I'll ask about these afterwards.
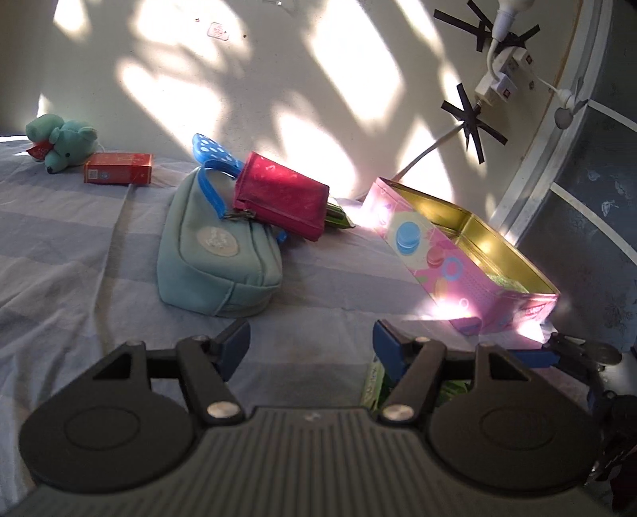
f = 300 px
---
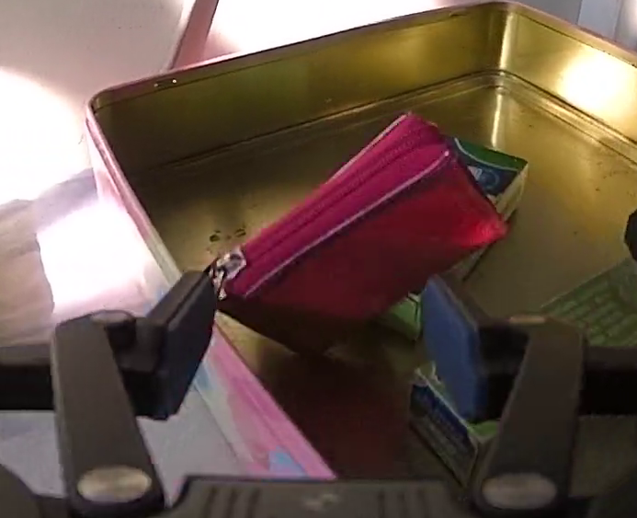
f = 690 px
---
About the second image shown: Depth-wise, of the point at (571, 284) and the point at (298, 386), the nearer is the point at (298, 386).
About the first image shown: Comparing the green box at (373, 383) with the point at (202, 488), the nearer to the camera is the point at (202, 488).
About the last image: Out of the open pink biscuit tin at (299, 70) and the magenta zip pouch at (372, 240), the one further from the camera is the open pink biscuit tin.
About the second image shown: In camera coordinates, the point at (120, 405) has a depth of 8.1 centimeters.
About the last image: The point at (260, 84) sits 38.6 centimeters from the camera.
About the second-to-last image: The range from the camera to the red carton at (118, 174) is 28.2 centimeters.
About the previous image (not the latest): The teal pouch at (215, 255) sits 20.2 centimeters from the camera.
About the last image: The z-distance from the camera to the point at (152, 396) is 10.9 centimeters.
